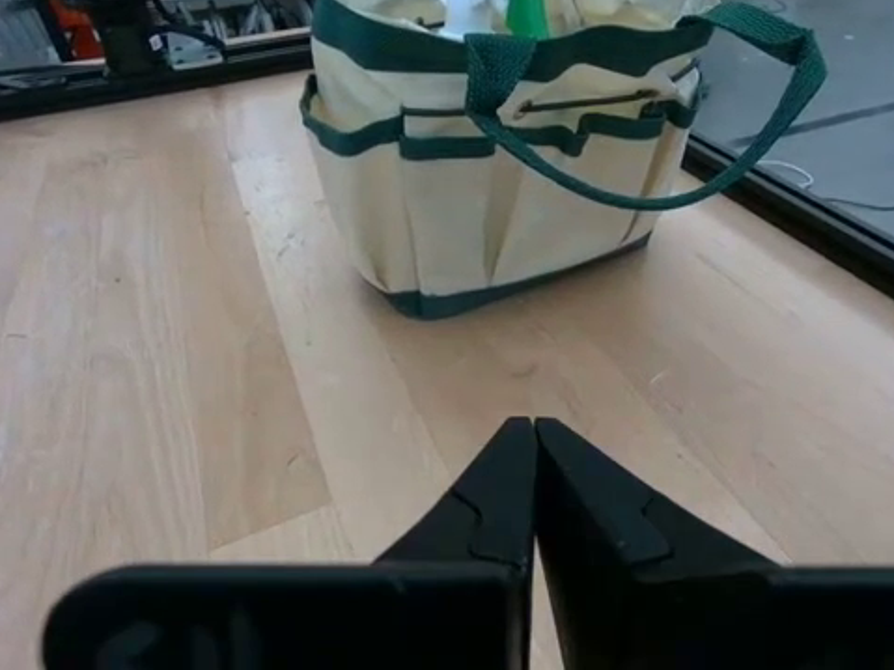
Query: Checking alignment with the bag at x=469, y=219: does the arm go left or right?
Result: left
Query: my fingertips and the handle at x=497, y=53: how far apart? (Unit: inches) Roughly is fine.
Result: 6
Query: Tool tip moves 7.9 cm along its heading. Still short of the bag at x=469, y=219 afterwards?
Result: yep
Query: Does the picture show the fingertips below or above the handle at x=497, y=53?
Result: below
